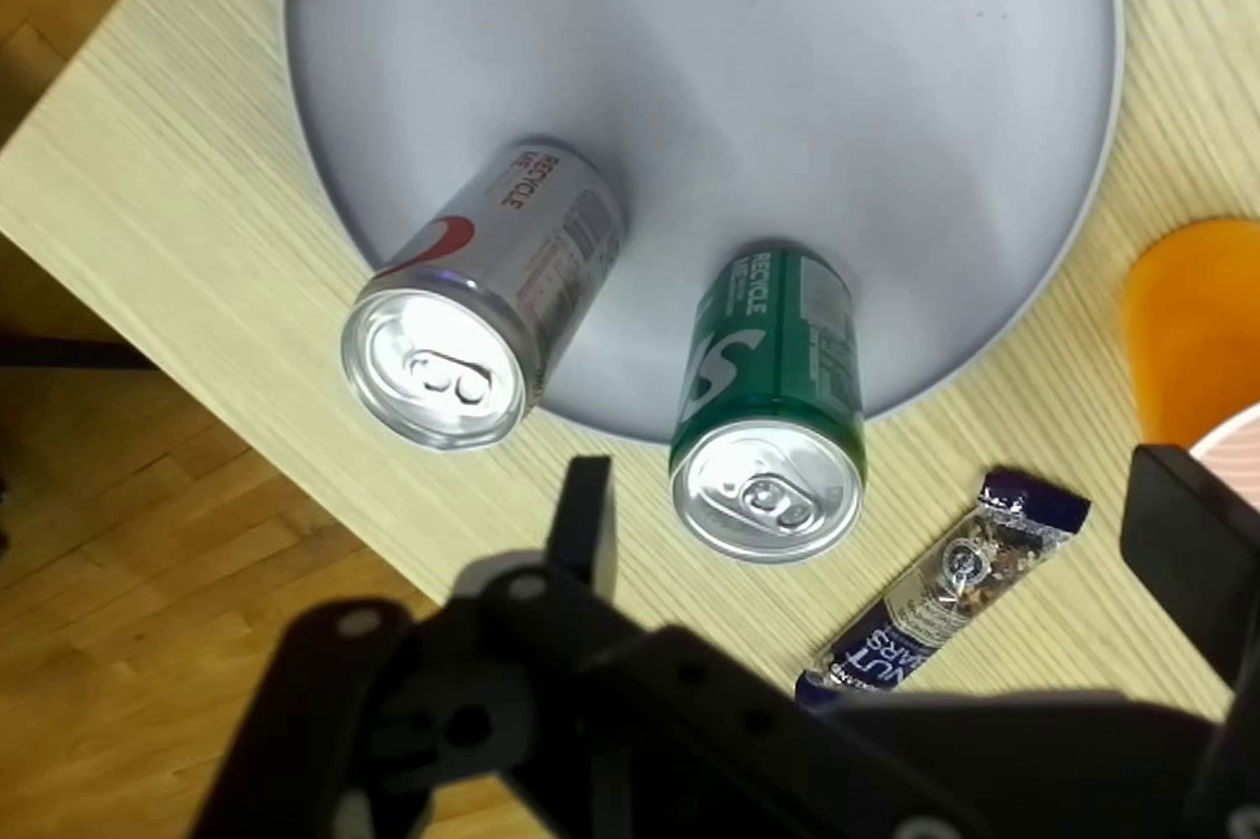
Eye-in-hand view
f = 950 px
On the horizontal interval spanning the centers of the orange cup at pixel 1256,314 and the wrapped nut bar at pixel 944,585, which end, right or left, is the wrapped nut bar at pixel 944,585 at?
left
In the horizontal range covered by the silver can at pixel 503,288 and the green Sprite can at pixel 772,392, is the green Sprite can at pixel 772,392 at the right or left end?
right
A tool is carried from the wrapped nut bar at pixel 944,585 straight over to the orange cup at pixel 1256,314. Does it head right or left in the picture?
right
